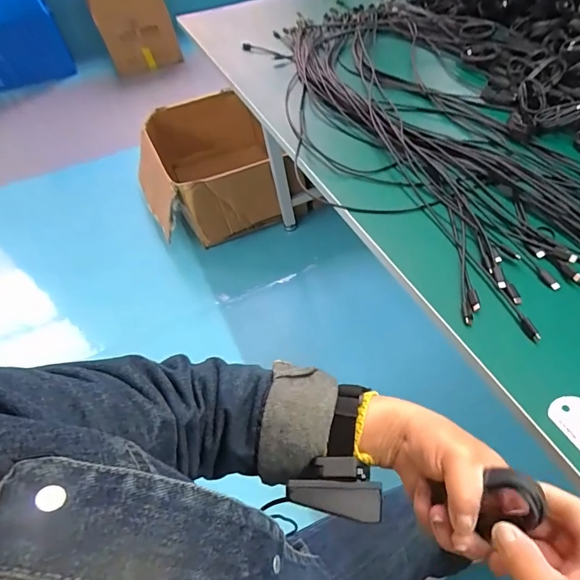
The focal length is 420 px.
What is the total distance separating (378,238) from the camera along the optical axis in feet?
1.944

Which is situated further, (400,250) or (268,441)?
(400,250)

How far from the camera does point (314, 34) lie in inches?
42.31

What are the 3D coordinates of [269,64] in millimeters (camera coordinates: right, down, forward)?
(-36, -530, 1076)

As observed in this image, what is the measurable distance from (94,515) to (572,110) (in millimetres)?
798

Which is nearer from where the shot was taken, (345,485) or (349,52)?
(345,485)

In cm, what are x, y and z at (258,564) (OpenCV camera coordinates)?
(-1.3, 12.1, 17.6)

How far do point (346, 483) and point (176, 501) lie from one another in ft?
0.523

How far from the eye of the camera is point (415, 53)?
3.207ft

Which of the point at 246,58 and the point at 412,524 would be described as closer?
the point at 412,524

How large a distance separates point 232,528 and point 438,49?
108.9 cm

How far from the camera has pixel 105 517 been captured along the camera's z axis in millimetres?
146

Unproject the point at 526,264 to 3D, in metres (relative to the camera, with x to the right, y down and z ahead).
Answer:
(0.284, -0.030, 0.469)

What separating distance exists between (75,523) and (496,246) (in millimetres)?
497

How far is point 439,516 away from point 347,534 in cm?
25.8

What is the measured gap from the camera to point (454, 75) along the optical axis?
0.900 meters

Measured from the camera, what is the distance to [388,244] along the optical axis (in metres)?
0.580

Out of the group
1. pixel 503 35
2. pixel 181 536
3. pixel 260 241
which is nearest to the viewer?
pixel 181 536

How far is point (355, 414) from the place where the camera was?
309 mm

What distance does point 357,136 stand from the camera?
2.524 ft

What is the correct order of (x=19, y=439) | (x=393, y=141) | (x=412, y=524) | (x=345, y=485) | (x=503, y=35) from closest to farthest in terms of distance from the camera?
1. (x=19, y=439)
2. (x=345, y=485)
3. (x=412, y=524)
4. (x=393, y=141)
5. (x=503, y=35)

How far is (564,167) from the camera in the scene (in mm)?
584

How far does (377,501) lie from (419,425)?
62mm
